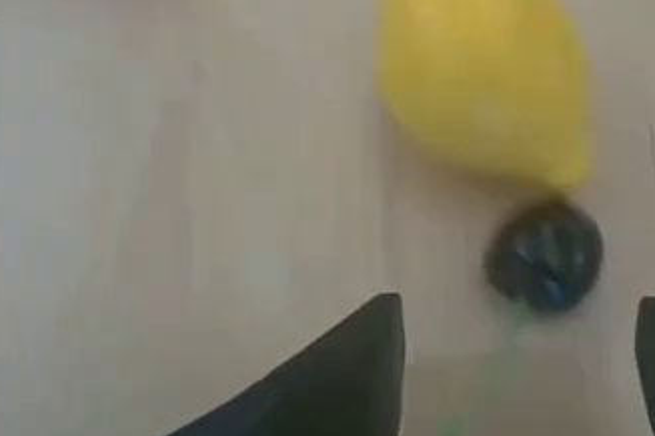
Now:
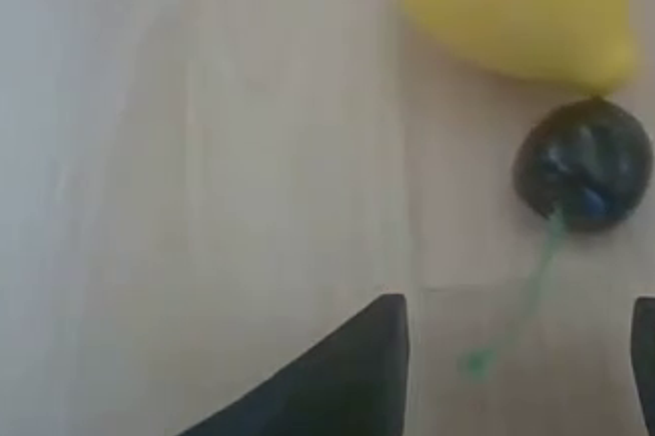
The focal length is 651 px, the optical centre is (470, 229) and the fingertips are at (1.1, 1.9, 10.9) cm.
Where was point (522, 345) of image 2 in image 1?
[495, 407]
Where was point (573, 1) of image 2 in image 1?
[537, 122]
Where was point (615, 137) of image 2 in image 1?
[573, 235]
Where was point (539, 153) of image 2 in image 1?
[508, 245]
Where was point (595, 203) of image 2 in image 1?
[554, 291]
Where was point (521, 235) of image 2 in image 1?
[491, 312]
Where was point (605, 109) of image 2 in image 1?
[565, 210]
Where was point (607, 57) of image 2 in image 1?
[567, 163]
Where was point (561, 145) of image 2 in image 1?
[527, 240]
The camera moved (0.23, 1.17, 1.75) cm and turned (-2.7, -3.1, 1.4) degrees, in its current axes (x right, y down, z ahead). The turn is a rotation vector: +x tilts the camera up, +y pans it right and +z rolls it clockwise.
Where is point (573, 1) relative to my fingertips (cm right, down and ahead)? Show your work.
Same point in image 1: (537, 122)
Lens distortion: small
With the camera's turn undone = (537, 122) rotated by (2.7, 3.1, -1.4) degrees = (571, 87)
Disparity in y = 87 − 1 = 86 px
Pixels from centre = 87 − 229 = -142 px
Depth = (focal length × move down − pixels from centre × move ahead) / disparity = (651 × 1.17 − (-142) × 1.75) / 86 = (761.67 − (-248.5)) / 86 = 1010.17 / 86 = 11.7 cm
Right of the camera = (x − centre x) × depth / focal length = (573 − 470) × 11.7 / 651 = 1.9 cm
Down from the camera = (y − centre y) × depth / focal length = (1 − 229) × 11.7 / 651 = -4.1 cm
From the fingertips = (right, down, depth) − fingertips = (1.9, -4.1, 11.7) − (1.1, 1.9, 10.9) = (0.8, -6.0, 0.8) cm
Between the fingers? no
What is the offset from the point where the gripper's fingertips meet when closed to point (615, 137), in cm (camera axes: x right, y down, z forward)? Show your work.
Same point in image 1: (573, 235)
Lens distortion: small
With the camera's turn undone = (573, 235) rotated by (2.7, 3.1, -1.4) degrees = (609, 201)
Disparity in y = 201 − 137 = 64 px
Pixels from centre = 201 − 229 = -28 px
Depth = (focal length × move down − pixels from centre × move ahead) / disparity = (651 × 1.17 − (-28) × 1.75) / 64 = (761.67 − (-49)) / 64 = 810.67 / 64 = 12.7 cm
Right of the camera = (x − centre x) × depth / focal length = (615 − 470) × 12.7 / 651 = 2.8 cm
Down from the camera = (y − centre y) × depth / focal length = (137 − 229) × 12.7 / 651 = -1.8 cm
From the fingertips = (right, down, depth) − fingertips = (2.8, -1.8, 12.7) − (1.1, 1.9, 10.9) = (1.7, -3.7, 1.8) cm
Between the fingers? no
